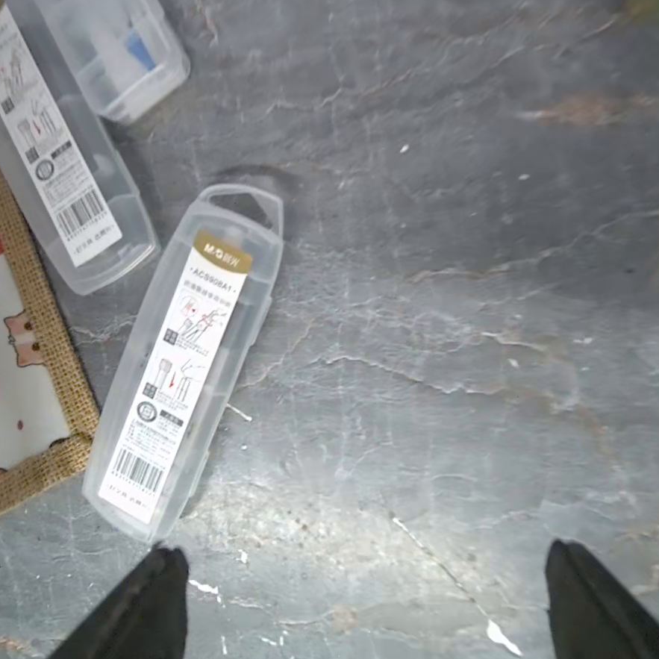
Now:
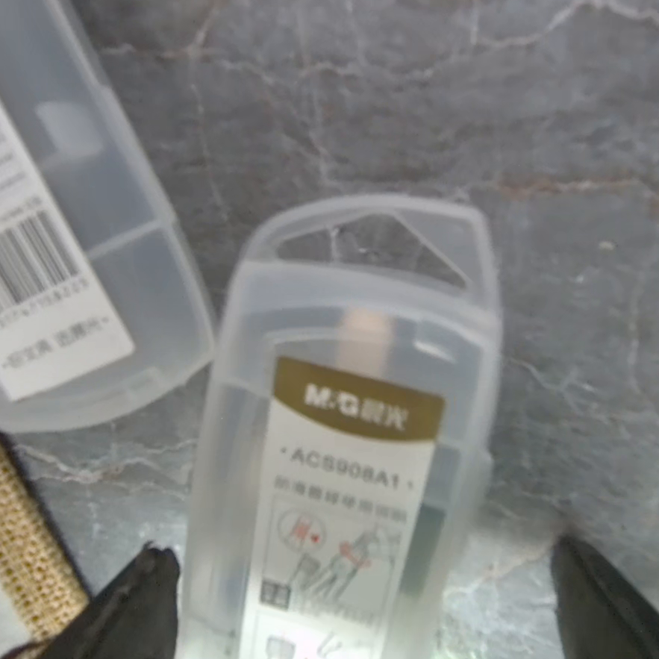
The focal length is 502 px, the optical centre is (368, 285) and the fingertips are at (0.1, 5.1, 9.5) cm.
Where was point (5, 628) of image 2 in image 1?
[58, 425]
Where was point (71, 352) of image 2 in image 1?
[99, 241]
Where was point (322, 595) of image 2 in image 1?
[189, 339]
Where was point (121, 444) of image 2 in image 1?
[119, 315]
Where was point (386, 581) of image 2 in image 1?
[216, 335]
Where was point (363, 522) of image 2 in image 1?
[213, 305]
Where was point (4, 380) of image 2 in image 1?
[73, 258]
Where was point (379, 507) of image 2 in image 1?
[221, 299]
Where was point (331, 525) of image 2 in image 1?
[201, 305]
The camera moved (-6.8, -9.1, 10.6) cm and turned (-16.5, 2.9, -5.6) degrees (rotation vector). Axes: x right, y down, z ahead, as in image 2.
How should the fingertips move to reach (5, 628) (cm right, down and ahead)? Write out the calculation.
Match in image 1: (58, 425)
Lens distortion: small
Corrected for the turn = (58, 425) rotated by (16.5, -2.9, 5.6) degrees = (26, 247)
Parallax in y = 247 − 628 = -381 px
Pixels from centre = 247 − 285 = -38 px
Depth = (focal length × move down − pixels from centre × move ahead) ÷ parallax = (502 × (-9.1) − (-38) × 10.6) ÷ (-381) = (-4568.2 − (-402.8)) ÷ (-381) = -4165.4 ÷ (-381) = 10.9 cm
Right of the camera ≈ -7.9 cm
Down from the camera ≈ 6.9 cm
Offset = (right, down, depth) − fingertips = (-7.9, 6.9, 10.9) − (0.1, 5.1, 9.5) = (-8.0, 1.8, 1.4) cm
Between the fingers? no
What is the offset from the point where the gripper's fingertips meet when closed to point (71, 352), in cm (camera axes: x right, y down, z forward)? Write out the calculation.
Match in image 1: (99, 241)
Lens distortion: small
Corrected for the turn = (99, 241) rotated by (16.5, -2.9, 5.6) degrees = (56, 52)
Parallax in y = 52 − 352 = -300 px
Pixels from centre = 52 − 285 = -233 px
Depth = (focal length × move down − pixels from centre × move ahead) ÷ parallax = (502 × (-9.1) − (-233) × 10.6) ÷ (-300) = (-4568.2 − (-2469.8)) ÷ (-300) = -2098.4 ÷ (-300) = 7.0 cm
Right of the camera = (x − centre x) × depth ÷ focal length = (71 − 368) × 7.0 ÷ 502 = -4.1 cm
Down from the camera = (y − centre y) × depth ÷ focal length = (352 − 285) × 7.0 ÷ 502 = 0.9 cm
Offset = (right, down, depth) − fingertips = (-4.1, 0.9, 7.0) − (0.1, 5.1, 9.5) = (-4.2, -4.2, -2.5) cm
Between the fingers? no
